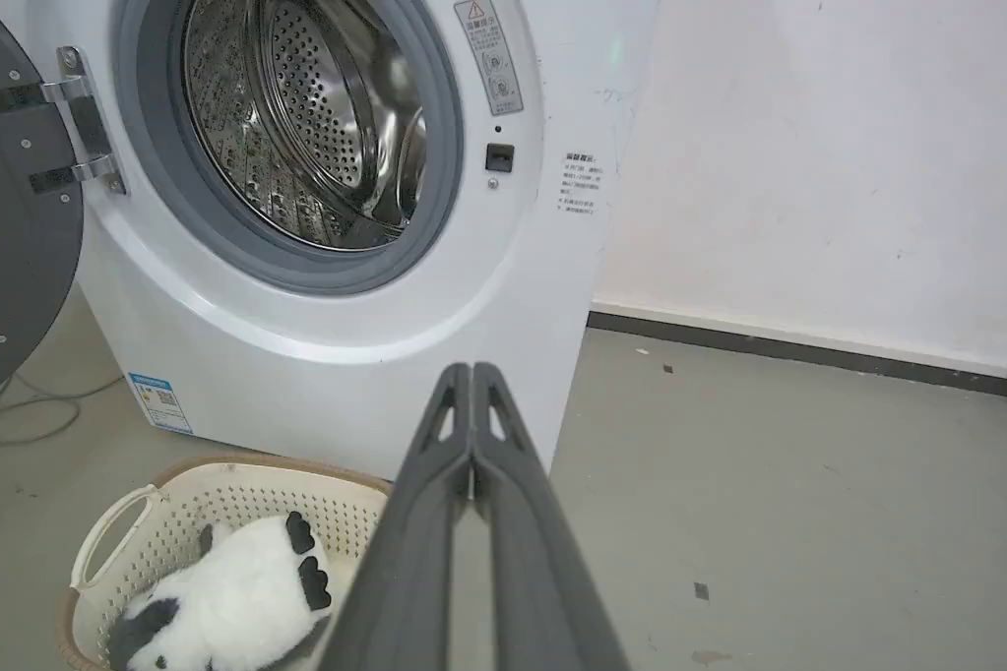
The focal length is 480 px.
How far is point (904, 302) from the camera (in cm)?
87.8
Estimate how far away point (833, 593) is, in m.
0.608
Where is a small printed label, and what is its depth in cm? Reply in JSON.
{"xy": [580, 168], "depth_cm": 37.6}
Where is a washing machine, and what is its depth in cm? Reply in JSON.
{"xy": [309, 173], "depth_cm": 84.6}
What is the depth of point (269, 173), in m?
0.791
